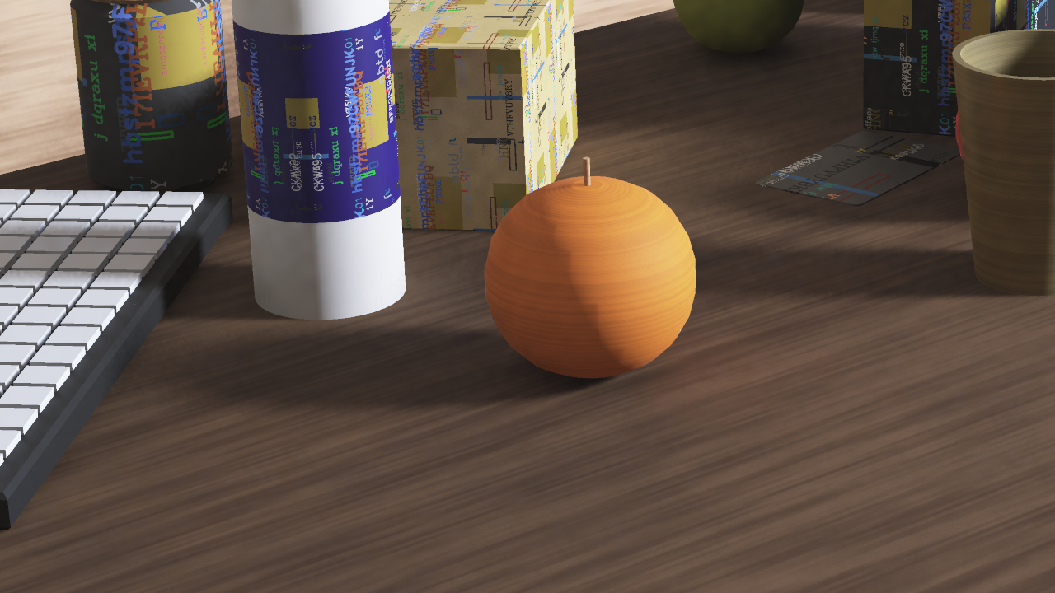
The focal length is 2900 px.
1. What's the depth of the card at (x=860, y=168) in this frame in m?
1.27
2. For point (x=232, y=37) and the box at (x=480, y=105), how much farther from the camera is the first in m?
0.58
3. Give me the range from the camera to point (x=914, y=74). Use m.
1.30
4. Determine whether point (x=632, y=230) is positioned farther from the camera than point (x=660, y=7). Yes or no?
no
